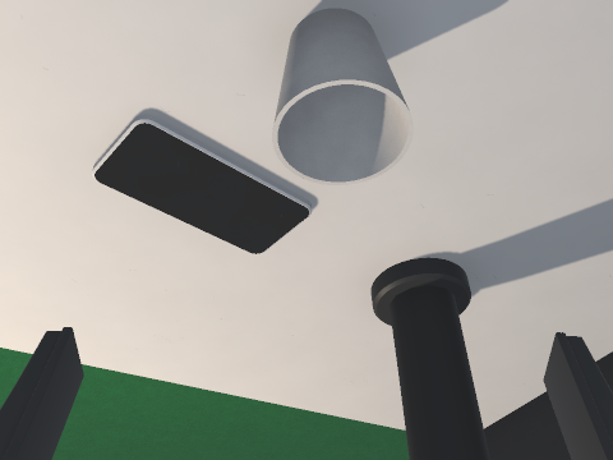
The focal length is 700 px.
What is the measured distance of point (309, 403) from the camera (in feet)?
2.70

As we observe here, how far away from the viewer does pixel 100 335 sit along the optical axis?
69.0 cm

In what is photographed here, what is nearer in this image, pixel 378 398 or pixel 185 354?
pixel 185 354

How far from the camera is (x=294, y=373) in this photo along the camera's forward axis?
76.7 centimetres

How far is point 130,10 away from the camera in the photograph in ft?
1.37

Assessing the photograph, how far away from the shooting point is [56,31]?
1.401 feet

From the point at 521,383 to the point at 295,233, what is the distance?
1.269 ft

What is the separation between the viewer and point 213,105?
0.48 metres

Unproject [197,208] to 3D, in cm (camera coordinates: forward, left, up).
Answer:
(54.3, 8.4, 1.6)

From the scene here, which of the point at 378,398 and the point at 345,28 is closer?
the point at 345,28

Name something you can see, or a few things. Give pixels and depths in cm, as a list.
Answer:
- phone [199, 185]: 52.3 cm
- cup [340, 115]: 44.4 cm

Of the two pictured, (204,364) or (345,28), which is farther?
(204,364)

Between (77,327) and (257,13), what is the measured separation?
0.39 metres

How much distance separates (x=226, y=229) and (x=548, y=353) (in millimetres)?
403

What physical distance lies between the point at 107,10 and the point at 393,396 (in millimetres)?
562

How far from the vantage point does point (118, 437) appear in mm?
2323

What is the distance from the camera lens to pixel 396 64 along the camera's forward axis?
17.96 inches

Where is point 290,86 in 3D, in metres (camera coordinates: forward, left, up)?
(0.380, 0.009, 0.078)
